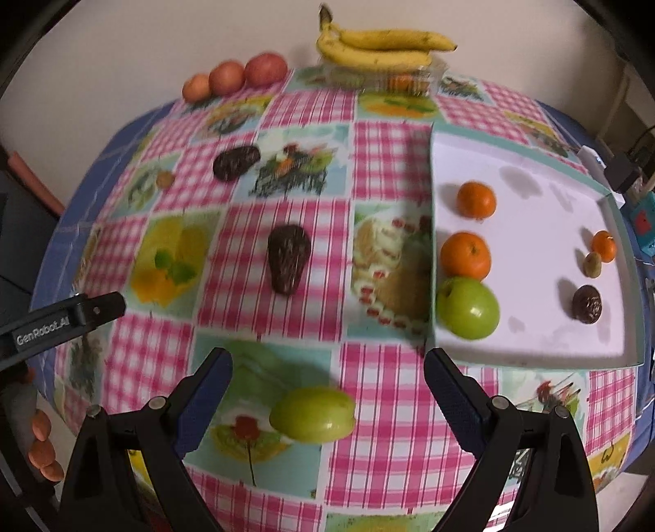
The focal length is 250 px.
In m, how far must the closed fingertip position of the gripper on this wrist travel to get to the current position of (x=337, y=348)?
0.04

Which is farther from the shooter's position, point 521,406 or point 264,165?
point 264,165

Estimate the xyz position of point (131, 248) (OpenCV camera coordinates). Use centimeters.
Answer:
(-23.9, -4.0, 23.8)

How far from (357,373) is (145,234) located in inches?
10.89

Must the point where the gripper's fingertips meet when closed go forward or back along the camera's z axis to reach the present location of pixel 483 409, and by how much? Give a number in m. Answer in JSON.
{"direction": "back", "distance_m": 0.067}

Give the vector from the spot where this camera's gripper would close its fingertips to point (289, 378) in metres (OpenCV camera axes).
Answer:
(-0.027, 0.032, 0.037)

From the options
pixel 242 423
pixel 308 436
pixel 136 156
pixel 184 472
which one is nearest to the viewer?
pixel 184 472

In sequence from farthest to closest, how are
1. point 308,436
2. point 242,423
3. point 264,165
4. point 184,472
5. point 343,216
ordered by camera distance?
point 264,165, point 343,216, point 242,423, point 308,436, point 184,472

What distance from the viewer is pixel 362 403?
0.507 ft

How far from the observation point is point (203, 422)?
0.07 meters

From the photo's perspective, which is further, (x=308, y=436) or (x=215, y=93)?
(x=215, y=93)

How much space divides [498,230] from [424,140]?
129mm

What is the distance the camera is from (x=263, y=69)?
0.30 m

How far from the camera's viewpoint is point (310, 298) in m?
0.19

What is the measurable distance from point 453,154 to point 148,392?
0.38 metres

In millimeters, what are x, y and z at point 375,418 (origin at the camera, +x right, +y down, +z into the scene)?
(33, 93, 149)

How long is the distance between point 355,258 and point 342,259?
0.01 m

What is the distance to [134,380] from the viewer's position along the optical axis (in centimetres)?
17.4

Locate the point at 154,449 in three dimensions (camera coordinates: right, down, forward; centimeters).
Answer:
(-4.7, 4.6, 4.5)

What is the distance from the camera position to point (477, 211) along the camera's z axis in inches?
6.72

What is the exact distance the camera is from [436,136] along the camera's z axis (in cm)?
21.7

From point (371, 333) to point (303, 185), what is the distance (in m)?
0.15

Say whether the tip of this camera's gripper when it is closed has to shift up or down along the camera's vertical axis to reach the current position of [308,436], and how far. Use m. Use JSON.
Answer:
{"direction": "down", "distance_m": 0.051}

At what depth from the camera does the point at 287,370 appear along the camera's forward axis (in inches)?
6.65

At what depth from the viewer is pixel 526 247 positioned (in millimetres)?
173

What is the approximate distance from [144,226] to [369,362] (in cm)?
29.4

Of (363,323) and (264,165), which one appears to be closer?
(363,323)
